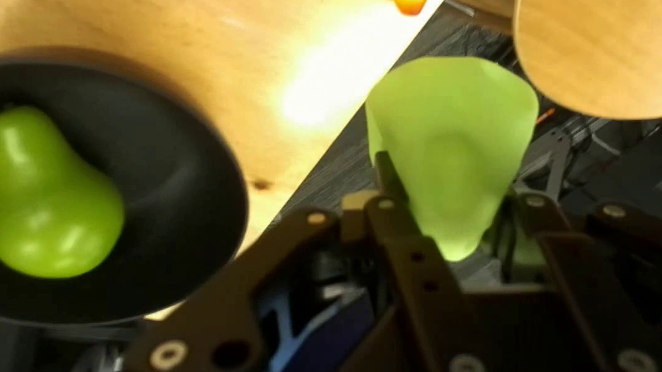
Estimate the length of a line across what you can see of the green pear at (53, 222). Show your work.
Actual span: about 8.8 cm
Opposite edges: (50, 120), (55, 279)
Apparent span = sqrt((55 - 50)^2 + (279 - 120)^2) = 159 px
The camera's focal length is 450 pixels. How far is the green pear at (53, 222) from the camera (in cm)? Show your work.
Distance = focal length * actual span / apparent span = 450 * 8.8 / 159 = 24.9 cm
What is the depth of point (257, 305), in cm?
9.3
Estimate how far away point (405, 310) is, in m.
0.081
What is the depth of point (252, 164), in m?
0.322
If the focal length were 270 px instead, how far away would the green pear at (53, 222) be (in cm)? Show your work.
Distance = focal length * actual span / apparent span = 270 * 8.8 / 159 = 14.9 cm
